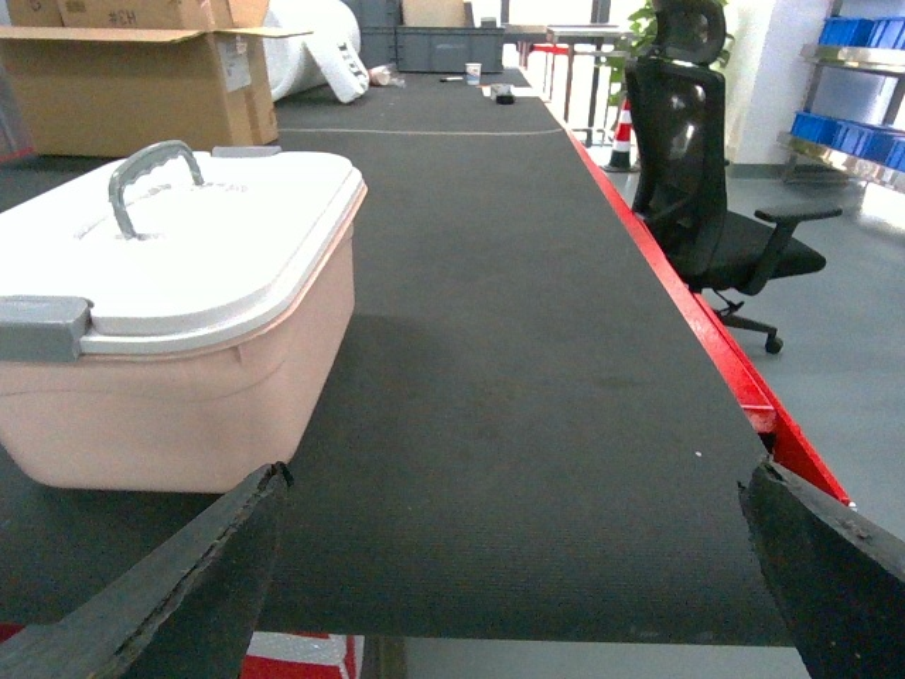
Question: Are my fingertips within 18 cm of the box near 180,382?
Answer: No.

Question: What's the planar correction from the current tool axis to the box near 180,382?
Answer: Left 16.4 cm and down 9.8 cm.

